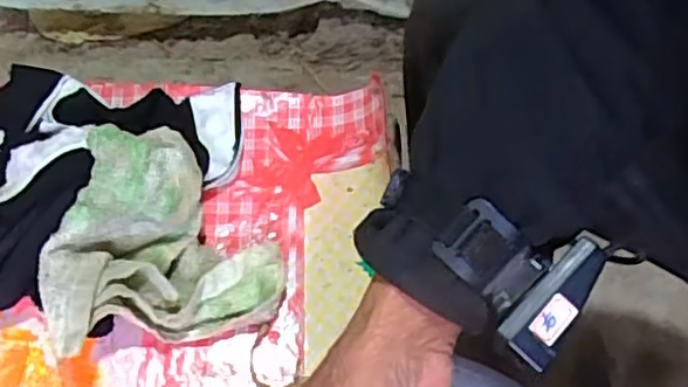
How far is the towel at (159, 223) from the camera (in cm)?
43.9
